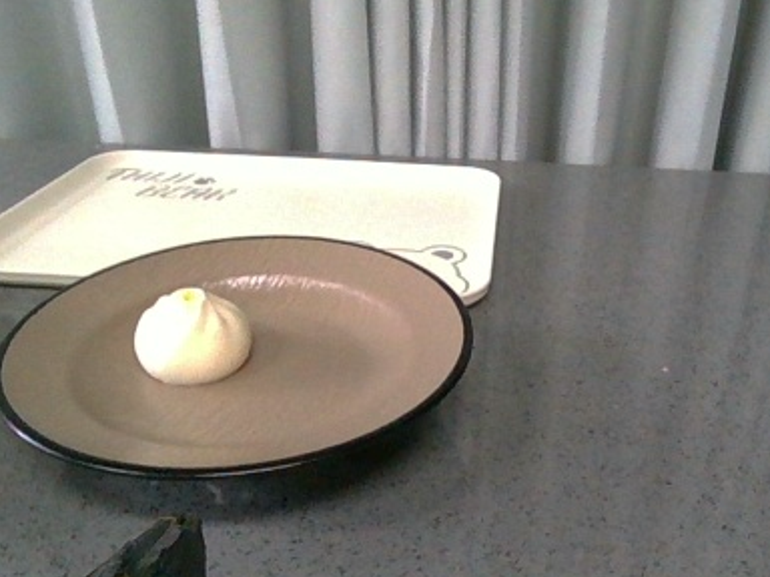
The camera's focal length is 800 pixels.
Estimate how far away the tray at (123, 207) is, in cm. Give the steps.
Physical size: about 37.7 cm
Edges: (0, 214), (493, 234)
Apparent size = sqrt((493 - 0)^2 + (234 - 214)^2) = 493 px
Distance from the camera = focal length * physical size / apparent size = 800 * 37.7 / 493 = 61.2 cm
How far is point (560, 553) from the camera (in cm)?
32.9
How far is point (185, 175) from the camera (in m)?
0.726
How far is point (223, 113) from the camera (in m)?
0.783
